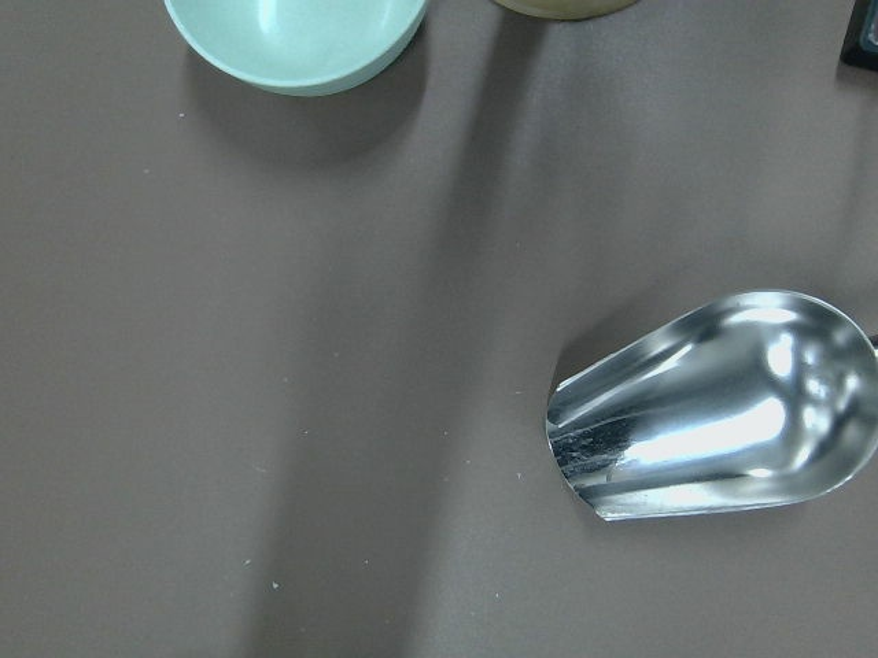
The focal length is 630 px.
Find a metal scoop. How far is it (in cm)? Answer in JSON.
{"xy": [738, 407], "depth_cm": 30.4}
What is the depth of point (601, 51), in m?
0.334
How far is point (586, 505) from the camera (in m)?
0.329
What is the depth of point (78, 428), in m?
0.353
